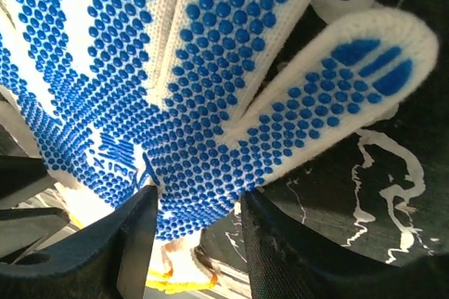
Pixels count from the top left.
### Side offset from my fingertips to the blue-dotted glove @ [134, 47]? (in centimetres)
1.8 cm left, more or less.

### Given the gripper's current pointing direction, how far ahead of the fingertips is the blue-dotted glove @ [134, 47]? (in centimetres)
It's 0.7 cm.

